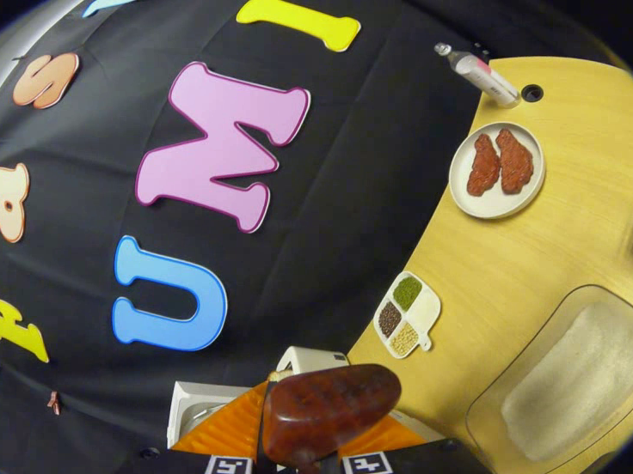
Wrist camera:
Estimate the distance from the camera to pixel (500,333). No need to be exact. Answer: Maybe 0.32m.
Determine the additional camera distance of pixel (340,291) over pixel (298,184). No need to be exact. Answer: My estimate is 0.09m.
Compared with pixel (447,121), is pixel (410,341) closer to the camera? Answer: Yes.
Quick one: depth of pixel (130,130)? No need to be exact. Answer: 0.46m or so.
How far away does pixel (368,212) sit from the point where this was shot? No need to be exact. Answer: Its depth is about 0.63m.
